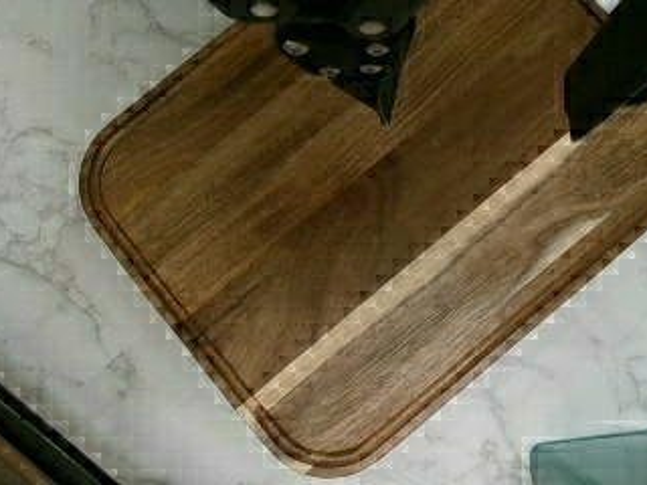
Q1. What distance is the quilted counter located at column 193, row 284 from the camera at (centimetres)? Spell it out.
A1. no quilted counter in view

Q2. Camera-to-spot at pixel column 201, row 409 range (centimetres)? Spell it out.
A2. forty-six centimetres

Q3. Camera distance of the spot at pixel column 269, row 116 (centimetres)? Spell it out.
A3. forty-seven centimetres

